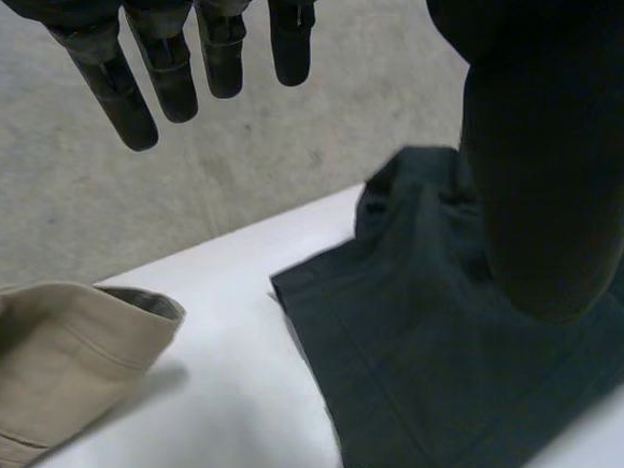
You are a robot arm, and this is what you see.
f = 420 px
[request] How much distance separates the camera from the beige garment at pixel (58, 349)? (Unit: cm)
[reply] About 23.7 cm.
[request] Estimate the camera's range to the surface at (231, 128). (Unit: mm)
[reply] About 664 mm.
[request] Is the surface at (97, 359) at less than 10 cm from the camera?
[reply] No.
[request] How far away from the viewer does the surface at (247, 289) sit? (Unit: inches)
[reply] About 16.9 in.
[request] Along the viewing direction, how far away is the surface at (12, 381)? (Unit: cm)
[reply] About 22.7 cm.
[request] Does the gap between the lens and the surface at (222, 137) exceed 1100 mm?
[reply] No.
